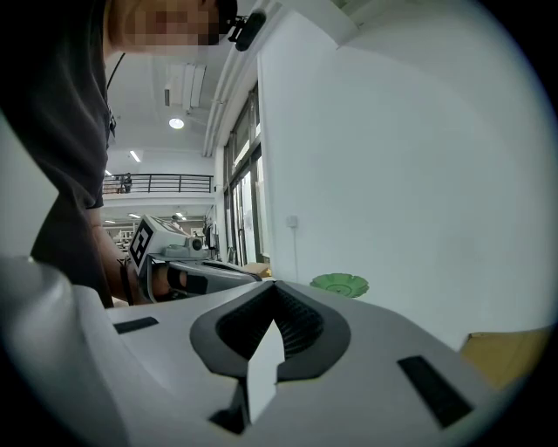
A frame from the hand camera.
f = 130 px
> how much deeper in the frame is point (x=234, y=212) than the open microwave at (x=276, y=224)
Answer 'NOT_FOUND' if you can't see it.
NOT_FOUND
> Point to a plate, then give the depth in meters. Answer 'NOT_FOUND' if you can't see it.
(x=339, y=284), 0.38 m
